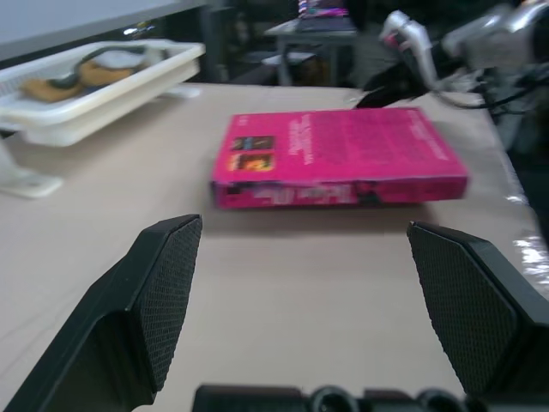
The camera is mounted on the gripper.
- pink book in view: yes
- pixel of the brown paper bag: can't see any brown paper bag
